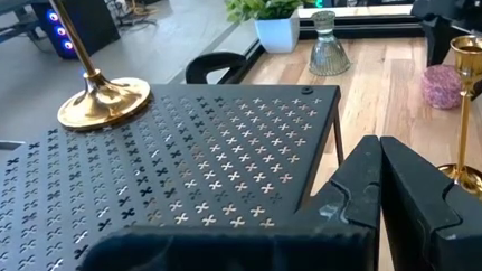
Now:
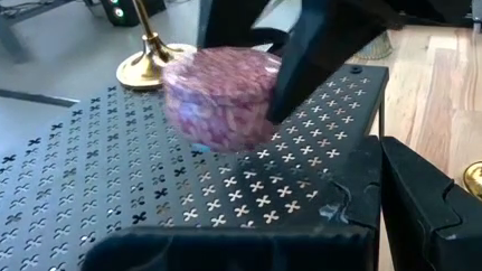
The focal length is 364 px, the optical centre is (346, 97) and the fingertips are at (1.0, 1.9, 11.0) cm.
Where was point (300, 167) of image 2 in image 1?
[253, 196]
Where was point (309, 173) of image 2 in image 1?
[262, 200]
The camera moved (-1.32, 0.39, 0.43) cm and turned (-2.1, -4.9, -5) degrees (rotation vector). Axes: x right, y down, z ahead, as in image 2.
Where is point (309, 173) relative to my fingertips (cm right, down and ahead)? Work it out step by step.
Same point in image 1: (262, 200)
Lens distortion: small
Without the rotation = (262, 200) rotated by (2.1, 4.9, 5) degrees = (287, 178)
Disparity in x = 287 − 309 = -22 px
Pixels from centre = 287 − 346 = -59 px
Depth = (focal length × move right − pixels from centre × move ahead) / disparity = (364 × (-1.32) − (-59) × 0.43) / (-22) = (-480.48 − (-25.37)) / (-22) = -455.11 / (-22) = 20.7 cm
Right of the camera = (x − centre x) × depth / focal length = (309 − 346) × 20.7 / 364 = -2.1 cm
Down from the camera = (y − centre y) × depth / focal length = (173 − 97) × 20.7 / 364 = 4.3 cm
From the fingertips = (right, down, depth) − fingertips = (-2.1, 4.3, 20.7) − (1.0, 1.9, 11.0) = (-3.1, 2.4, 9.7) cm
Is that point where the fingertips would close? no
